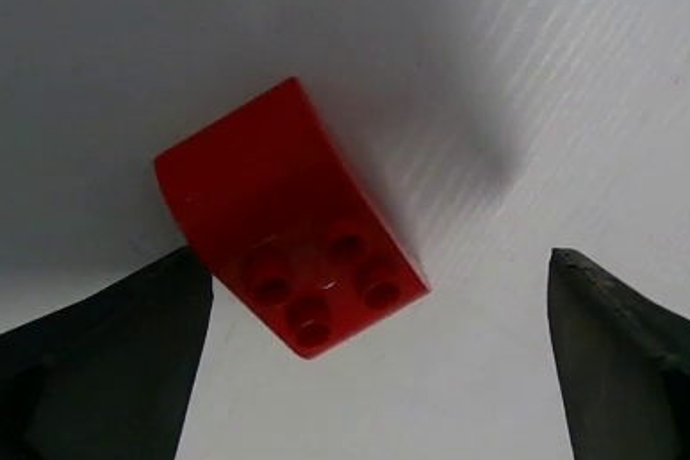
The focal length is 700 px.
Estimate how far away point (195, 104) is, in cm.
13.0
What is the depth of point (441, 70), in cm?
14.2
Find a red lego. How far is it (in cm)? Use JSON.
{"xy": [261, 189], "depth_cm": 12.7}
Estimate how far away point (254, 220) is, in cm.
12.8
